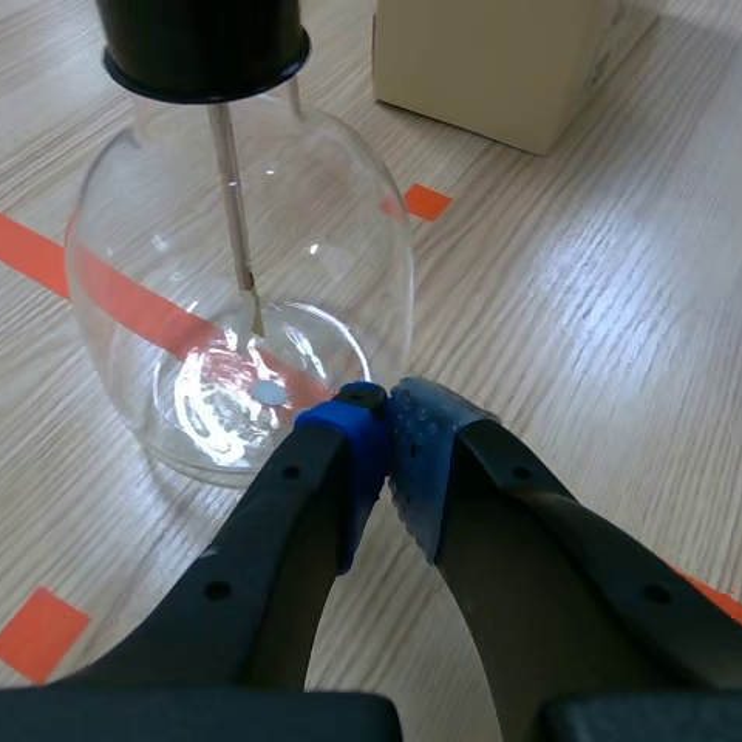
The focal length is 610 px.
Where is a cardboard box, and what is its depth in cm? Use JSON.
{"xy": [490, 62], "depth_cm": 26.0}
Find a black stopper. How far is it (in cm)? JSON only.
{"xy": [204, 39], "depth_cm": 9.9}
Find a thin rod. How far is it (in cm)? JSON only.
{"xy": [234, 200], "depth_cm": 12.1}
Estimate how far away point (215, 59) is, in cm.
10.2
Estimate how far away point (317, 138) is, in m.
0.125
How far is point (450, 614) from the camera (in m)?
0.164
